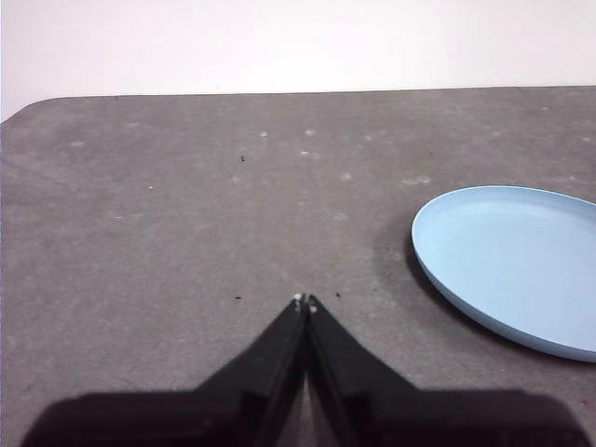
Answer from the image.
What depth does the camera see point (234, 266) at? 334mm
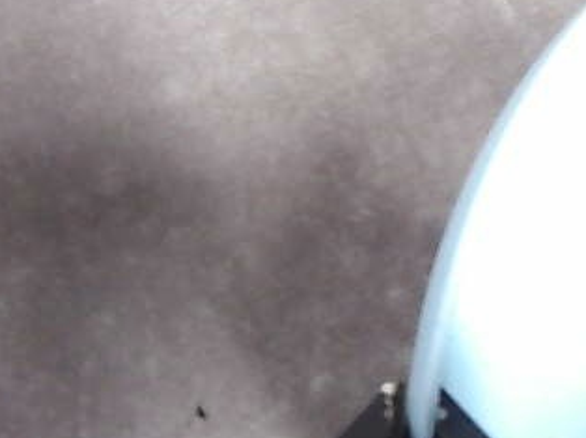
What depth does the camera see point (389, 243) at? 277mm
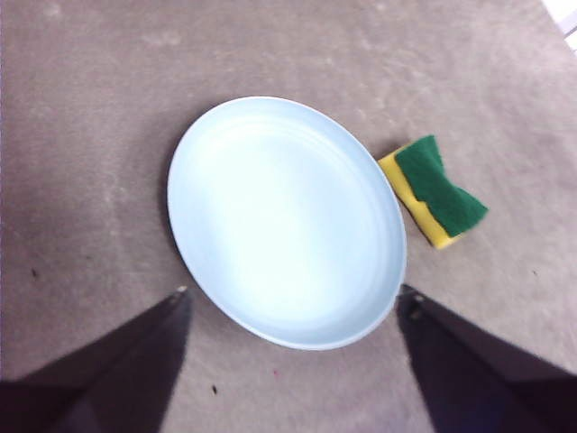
What depth does the camera see the plate near (284, 219) at? 327mm
